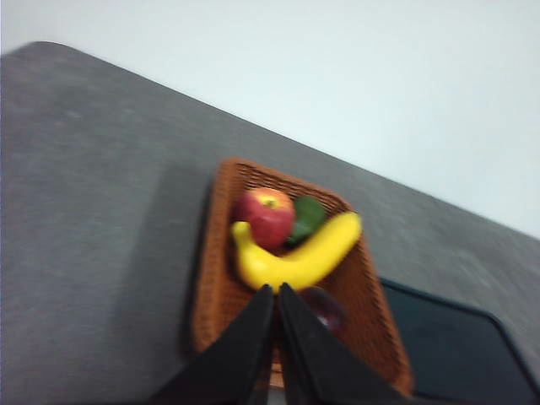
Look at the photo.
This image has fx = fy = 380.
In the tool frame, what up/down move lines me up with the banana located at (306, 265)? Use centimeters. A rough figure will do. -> Down by 13 centimeters
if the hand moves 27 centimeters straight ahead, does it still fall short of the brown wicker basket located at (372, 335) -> No
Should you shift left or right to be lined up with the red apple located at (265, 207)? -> Left
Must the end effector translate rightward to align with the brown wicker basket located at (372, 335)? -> Yes
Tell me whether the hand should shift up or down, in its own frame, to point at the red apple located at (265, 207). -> Down
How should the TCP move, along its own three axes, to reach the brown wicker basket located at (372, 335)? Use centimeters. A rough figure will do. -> Right by 9 centimeters, down by 18 centimeters, forward by 20 centimeters
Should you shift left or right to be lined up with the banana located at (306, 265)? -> Right
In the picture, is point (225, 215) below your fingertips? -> No
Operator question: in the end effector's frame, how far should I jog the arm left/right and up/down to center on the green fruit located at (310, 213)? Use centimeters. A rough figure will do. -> Right by 4 centimeters, down by 10 centimeters
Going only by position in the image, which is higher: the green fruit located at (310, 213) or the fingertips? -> The green fruit located at (310, 213)
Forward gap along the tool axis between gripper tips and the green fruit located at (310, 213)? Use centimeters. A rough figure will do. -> 32 centimeters
